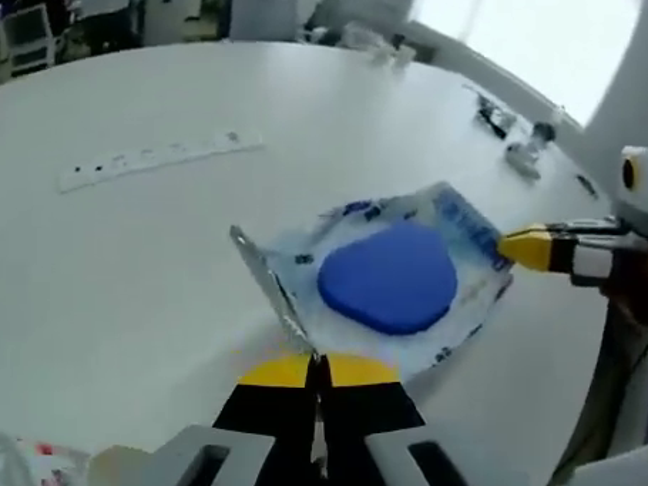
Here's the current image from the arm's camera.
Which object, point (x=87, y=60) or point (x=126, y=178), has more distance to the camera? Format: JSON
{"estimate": "point (x=87, y=60)"}
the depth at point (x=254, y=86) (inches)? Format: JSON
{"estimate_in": 21.4}
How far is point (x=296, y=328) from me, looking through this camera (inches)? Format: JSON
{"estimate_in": 4.9}
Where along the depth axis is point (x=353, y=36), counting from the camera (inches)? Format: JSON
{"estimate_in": 62.8}
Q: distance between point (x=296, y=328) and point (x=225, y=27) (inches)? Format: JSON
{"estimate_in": 77.4}
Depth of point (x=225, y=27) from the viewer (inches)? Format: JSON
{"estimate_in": 56.5}
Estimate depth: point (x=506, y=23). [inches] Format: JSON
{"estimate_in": 57.6}
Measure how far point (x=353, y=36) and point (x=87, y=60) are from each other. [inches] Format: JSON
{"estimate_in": 63.1}
